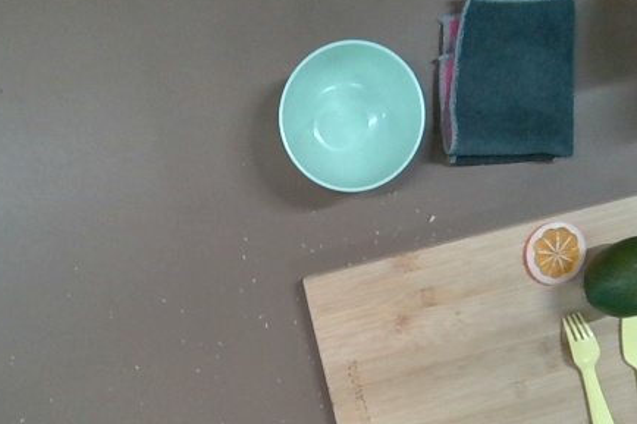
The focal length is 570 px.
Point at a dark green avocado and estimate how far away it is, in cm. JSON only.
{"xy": [636, 273], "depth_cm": 47.0}
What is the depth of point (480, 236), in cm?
52.2
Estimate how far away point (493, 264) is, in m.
0.525
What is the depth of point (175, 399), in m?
0.555
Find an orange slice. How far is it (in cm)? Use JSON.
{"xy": [554, 253], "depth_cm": 52.1}
